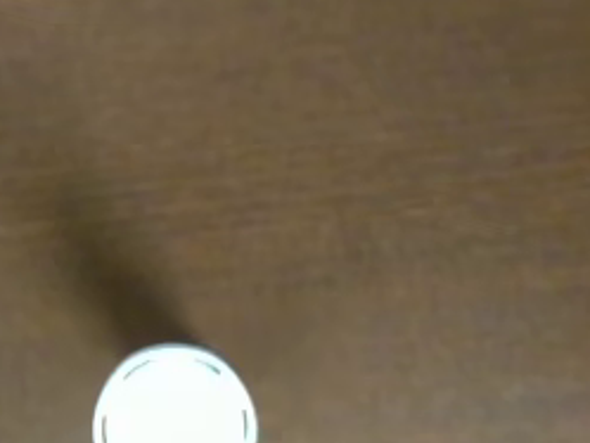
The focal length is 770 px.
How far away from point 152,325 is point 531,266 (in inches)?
5.95

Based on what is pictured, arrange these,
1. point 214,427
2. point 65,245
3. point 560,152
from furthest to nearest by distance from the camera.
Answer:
point 560,152 → point 65,245 → point 214,427

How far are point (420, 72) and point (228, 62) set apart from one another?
7.8cm

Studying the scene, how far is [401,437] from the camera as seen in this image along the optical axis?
0.983 feet

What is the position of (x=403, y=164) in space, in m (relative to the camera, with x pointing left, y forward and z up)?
(-0.042, 0.317, 0.022)

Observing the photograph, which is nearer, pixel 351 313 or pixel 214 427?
pixel 214 427

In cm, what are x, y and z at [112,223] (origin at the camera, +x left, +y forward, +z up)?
(7.3, 30.2, -0.1)

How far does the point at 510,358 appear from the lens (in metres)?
0.309

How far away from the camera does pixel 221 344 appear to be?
298mm

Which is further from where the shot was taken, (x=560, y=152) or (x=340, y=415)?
(x=560, y=152)

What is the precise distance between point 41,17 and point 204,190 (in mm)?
100

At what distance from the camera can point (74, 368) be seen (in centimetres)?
29.1

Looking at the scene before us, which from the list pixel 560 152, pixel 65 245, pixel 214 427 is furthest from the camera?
pixel 560 152

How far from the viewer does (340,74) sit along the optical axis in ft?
1.053

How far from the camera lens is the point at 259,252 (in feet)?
1.003

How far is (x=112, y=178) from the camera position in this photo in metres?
0.305

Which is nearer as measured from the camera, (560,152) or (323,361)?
(323,361)

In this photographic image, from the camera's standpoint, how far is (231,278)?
30.3cm

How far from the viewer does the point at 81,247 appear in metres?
0.299

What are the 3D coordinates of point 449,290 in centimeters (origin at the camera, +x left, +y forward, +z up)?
(-5.9, 31.1, -2.7)

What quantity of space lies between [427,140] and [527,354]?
9.2cm

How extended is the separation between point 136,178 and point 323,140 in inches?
3.02

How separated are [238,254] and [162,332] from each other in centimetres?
4.3
